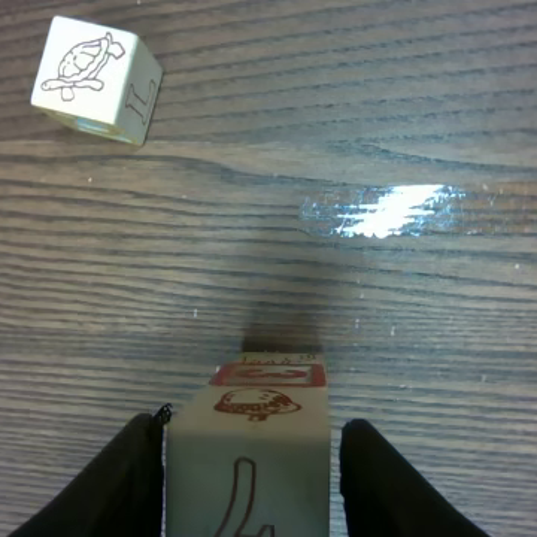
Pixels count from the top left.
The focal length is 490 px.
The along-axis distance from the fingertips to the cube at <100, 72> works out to 9.5 centimeters.
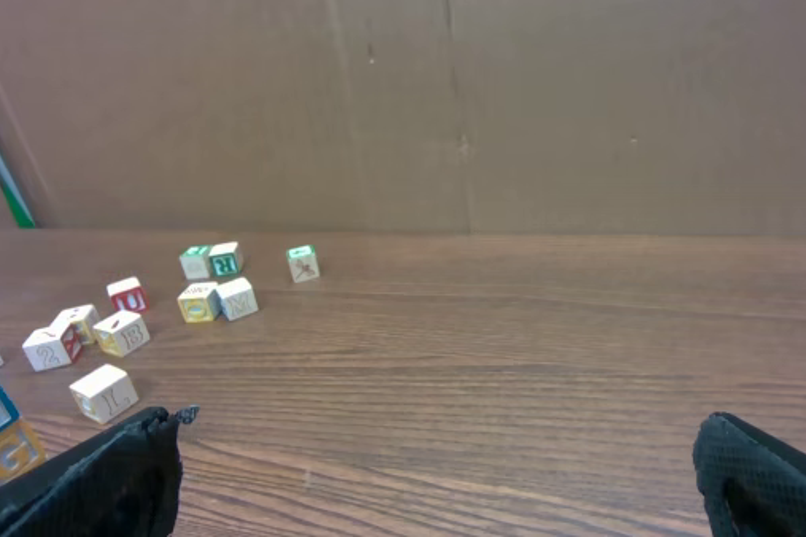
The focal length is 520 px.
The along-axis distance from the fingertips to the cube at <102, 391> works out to 23.4 centimeters.
